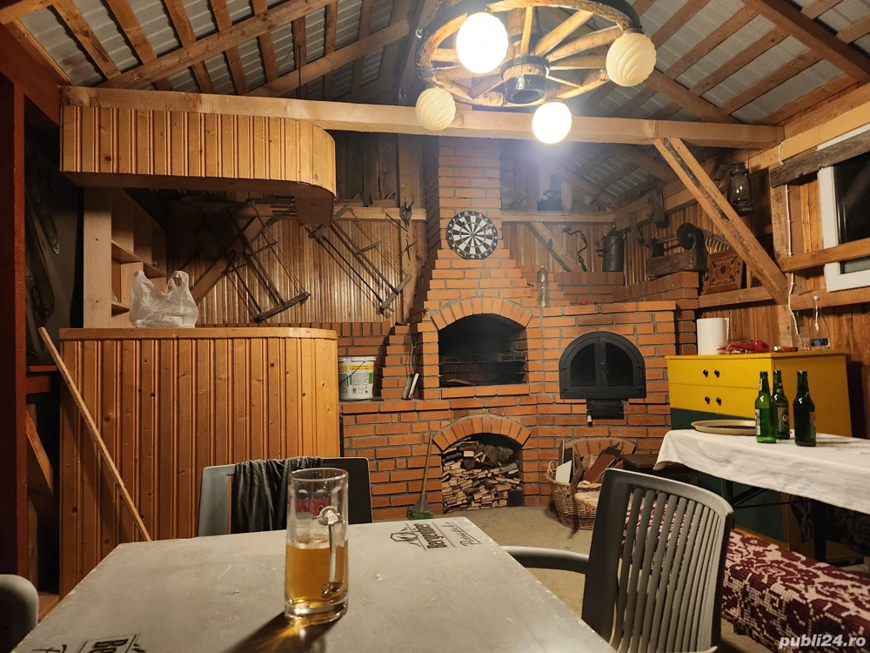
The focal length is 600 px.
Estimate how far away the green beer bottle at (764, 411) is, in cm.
221.9
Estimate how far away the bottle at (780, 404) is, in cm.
229.1
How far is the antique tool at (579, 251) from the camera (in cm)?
544.2
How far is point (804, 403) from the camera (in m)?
2.10
